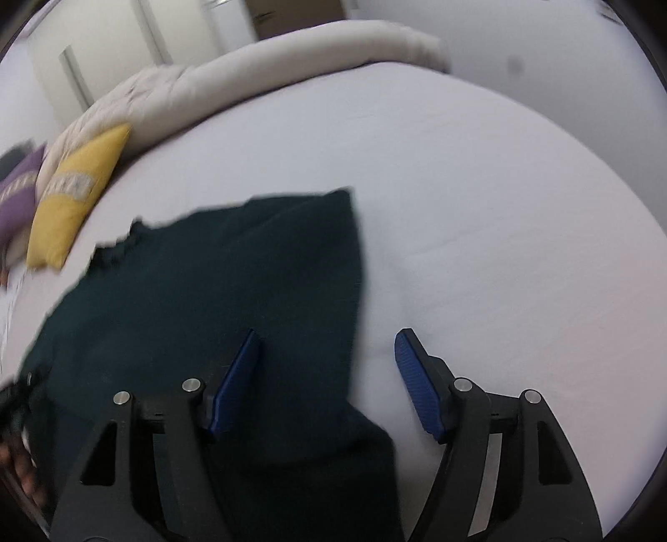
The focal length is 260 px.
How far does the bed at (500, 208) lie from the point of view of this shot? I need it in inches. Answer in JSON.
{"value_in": 6.4}

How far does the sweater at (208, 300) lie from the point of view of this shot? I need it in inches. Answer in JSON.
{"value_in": 6.0}

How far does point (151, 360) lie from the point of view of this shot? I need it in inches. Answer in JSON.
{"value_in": 5.3}

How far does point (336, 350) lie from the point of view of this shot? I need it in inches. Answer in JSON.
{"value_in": 4.8}

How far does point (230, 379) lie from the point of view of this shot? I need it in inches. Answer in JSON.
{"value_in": 3.1}

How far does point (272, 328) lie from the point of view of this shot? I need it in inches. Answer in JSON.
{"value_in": 5.3}

